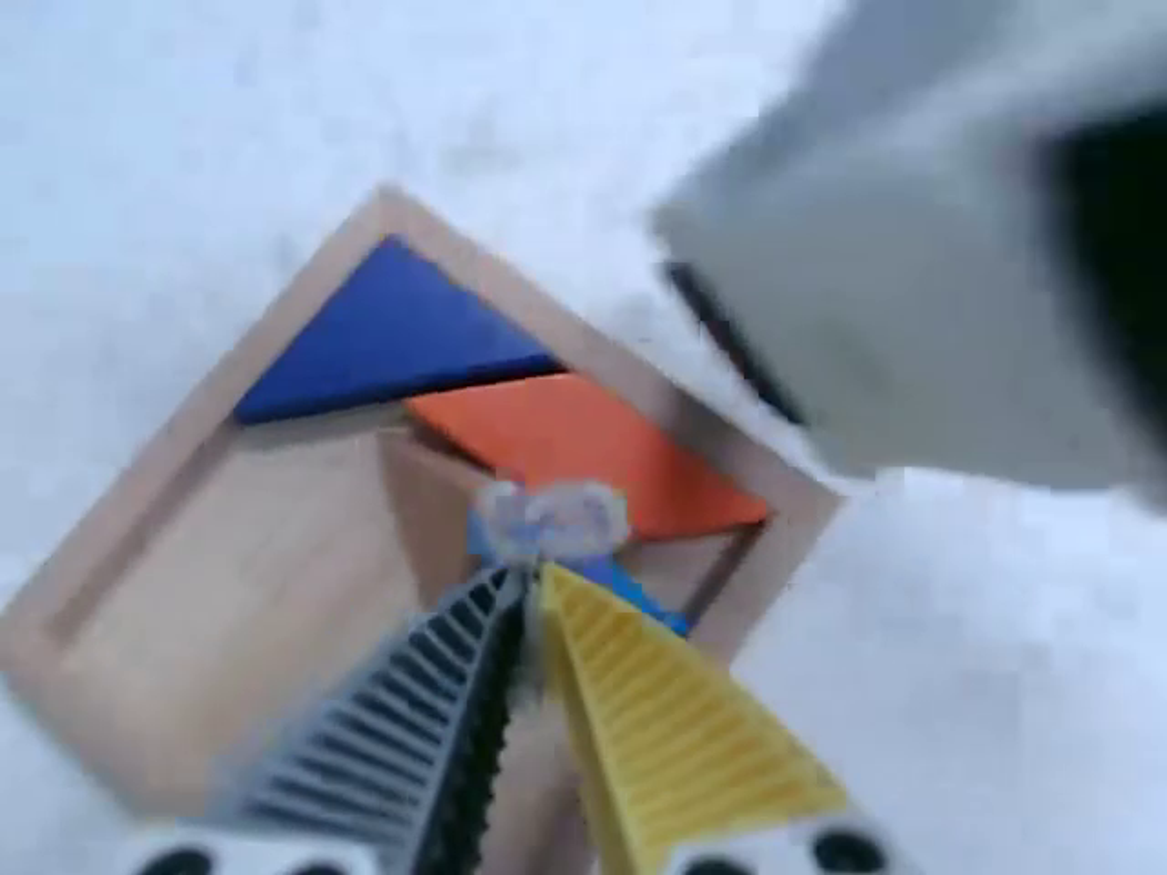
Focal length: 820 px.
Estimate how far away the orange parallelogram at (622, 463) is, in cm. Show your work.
True size ≈ 6.3 cm
Opposite edges: (461, 389), (752, 524)
Apparent size = √((752 − 461)² + (524 − 389)²) = 321 px
Depth = focal length × true size / apparent size = 820 × 6.3 / 321 = 16.1 cm
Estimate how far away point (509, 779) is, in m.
0.153
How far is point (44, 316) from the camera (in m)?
0.192
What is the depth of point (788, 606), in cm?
15.8
